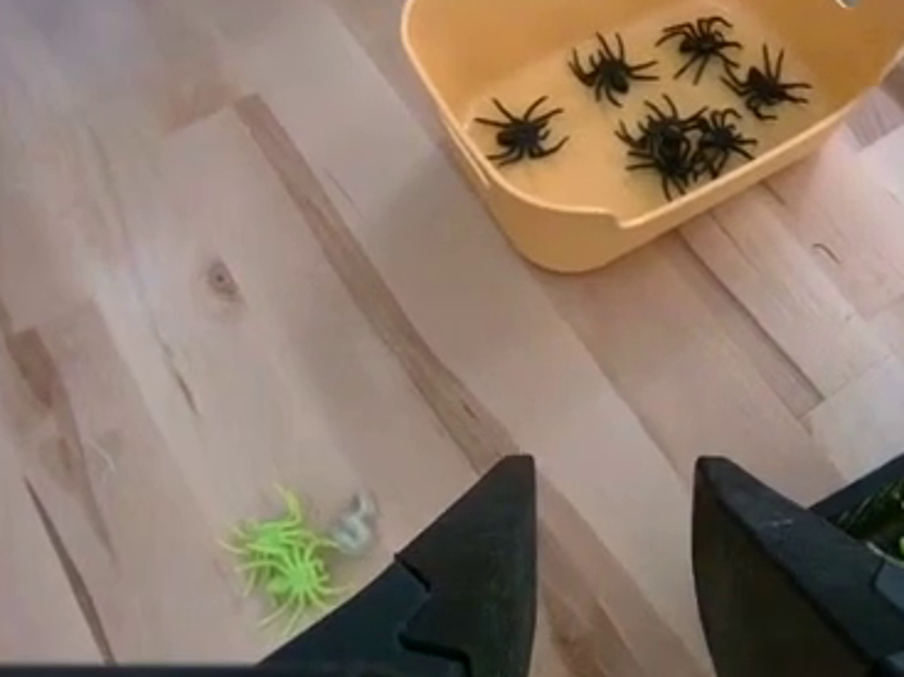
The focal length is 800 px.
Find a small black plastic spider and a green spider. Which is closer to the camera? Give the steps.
Small black plastic spider: pixel (612, 72), depth ≈ 30.7 cm
Green spider: pixel (277, 547), depth ≈ 24.4 cm
Depths: 24.4 < 30.7
Closer to the camera: green spider
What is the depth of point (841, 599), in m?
0.069
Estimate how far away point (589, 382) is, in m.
0.269
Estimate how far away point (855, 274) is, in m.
0.285
